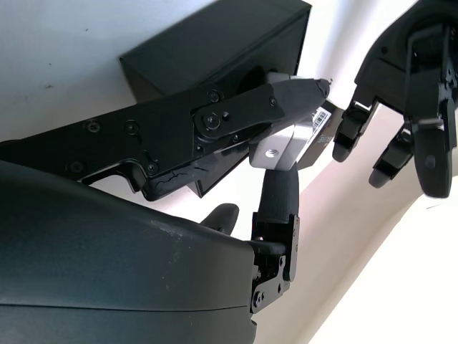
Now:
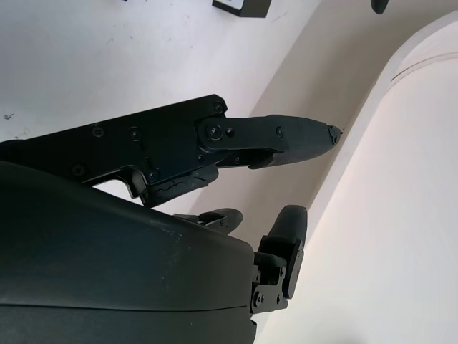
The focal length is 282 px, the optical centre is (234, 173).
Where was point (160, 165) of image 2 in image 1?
on the gripper
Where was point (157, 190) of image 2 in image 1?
on the gripper
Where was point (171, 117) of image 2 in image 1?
on the gripper
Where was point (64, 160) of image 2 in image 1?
on the gripper
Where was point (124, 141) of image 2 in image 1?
on the gripper
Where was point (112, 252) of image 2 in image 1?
on the gripper
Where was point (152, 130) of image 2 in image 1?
on the gripper
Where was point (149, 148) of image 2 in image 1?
on the gripper
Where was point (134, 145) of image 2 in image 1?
on the gripper
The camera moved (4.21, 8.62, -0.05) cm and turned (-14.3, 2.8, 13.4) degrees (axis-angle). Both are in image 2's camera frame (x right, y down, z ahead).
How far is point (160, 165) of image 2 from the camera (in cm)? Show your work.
Same point in image 1: it moves with the camera, so can't triangulate
Depth by eye ≈ 8.1 cm
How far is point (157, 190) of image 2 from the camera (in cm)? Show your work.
Same point in image 1: it moves with the camera, so can't triangulate
Depth by eye ≈ 8.4 cm
